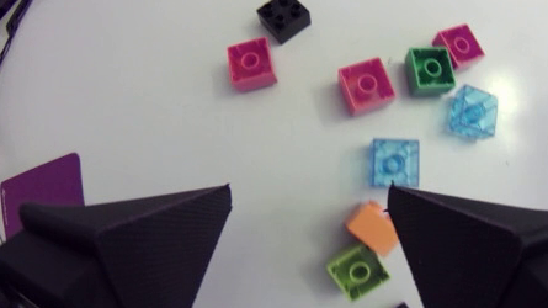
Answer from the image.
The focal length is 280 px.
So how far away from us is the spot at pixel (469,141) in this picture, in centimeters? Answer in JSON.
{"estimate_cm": 18}

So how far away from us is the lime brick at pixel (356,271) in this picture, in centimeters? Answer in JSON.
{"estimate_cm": 17}

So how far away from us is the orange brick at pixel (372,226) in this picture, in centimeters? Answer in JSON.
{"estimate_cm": 16}

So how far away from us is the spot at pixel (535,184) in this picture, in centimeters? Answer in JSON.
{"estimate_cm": 16}

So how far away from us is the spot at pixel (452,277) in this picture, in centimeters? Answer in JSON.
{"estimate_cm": 6}

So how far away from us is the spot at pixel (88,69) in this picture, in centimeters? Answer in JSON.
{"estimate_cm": 26}

